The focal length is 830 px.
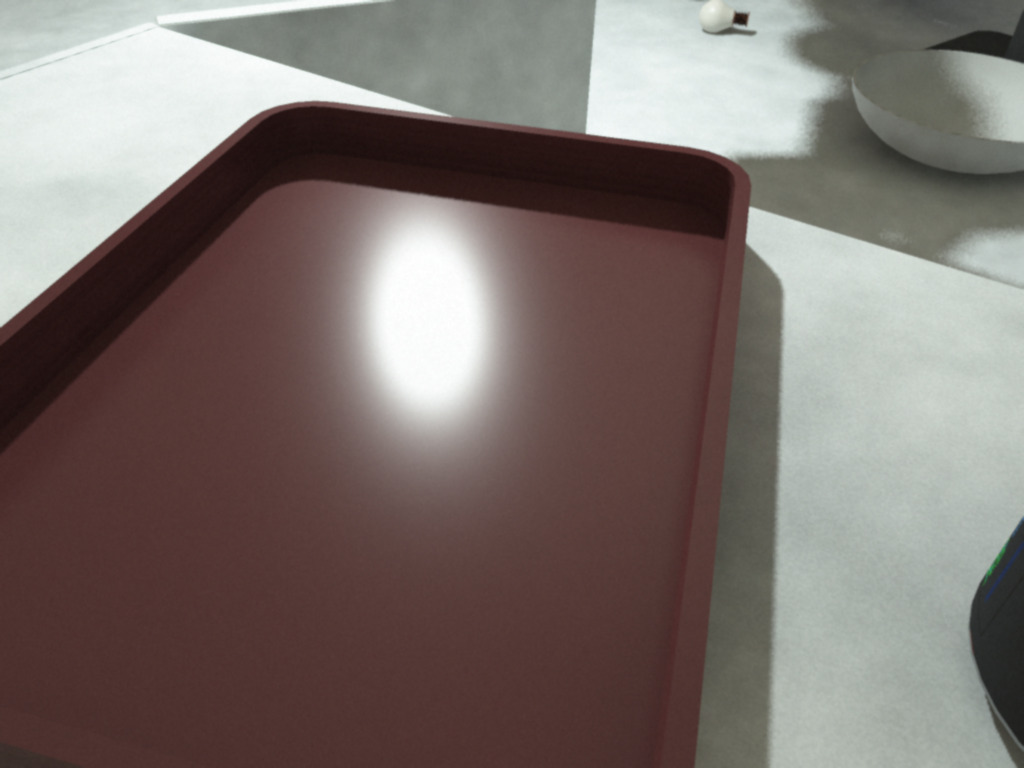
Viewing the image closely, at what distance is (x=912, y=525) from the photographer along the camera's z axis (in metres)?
0.184

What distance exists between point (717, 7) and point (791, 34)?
3.77 inches

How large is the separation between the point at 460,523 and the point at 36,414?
10.9cm

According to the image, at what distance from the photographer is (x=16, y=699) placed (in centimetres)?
14.8

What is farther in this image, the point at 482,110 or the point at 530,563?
the point at 482,110

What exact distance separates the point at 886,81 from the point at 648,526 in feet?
2.406

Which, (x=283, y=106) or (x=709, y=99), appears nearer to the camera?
(x=283, y=106)

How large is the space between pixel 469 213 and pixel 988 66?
69.9 centimetres

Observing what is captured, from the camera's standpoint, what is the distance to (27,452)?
0.631 feet

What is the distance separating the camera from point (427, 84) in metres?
0.492

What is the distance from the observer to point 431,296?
241 millimetres

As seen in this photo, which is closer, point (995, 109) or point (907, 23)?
point (995, 109)

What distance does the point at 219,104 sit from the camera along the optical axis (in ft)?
1.137

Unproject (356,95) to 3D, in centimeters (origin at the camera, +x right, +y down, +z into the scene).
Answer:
(-6.6, -12.3, 35.6)

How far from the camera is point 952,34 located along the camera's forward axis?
95.3cm

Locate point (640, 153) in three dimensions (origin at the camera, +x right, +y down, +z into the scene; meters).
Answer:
(0.043, -0.077, 0.277)

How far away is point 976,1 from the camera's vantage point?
1046 mm
